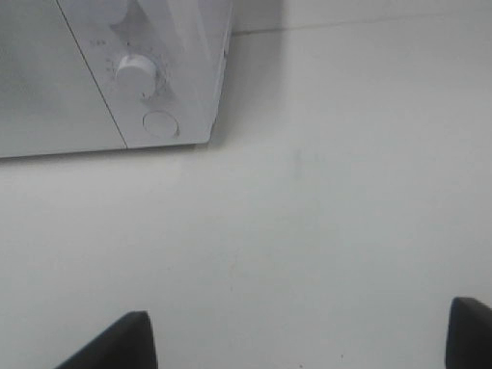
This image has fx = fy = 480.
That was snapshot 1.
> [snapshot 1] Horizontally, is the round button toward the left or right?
Left.
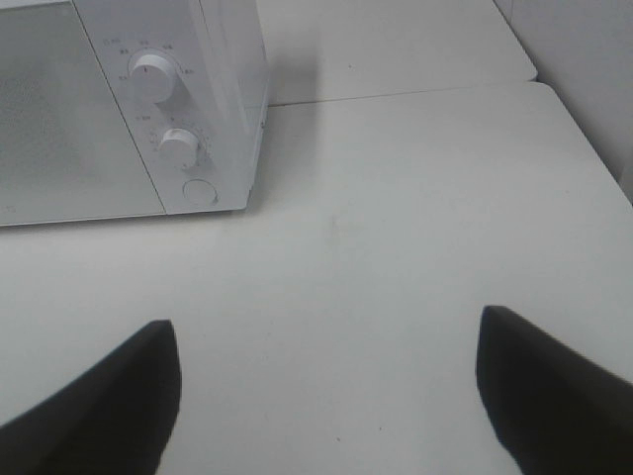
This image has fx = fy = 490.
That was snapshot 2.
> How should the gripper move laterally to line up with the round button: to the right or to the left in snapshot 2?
Left.
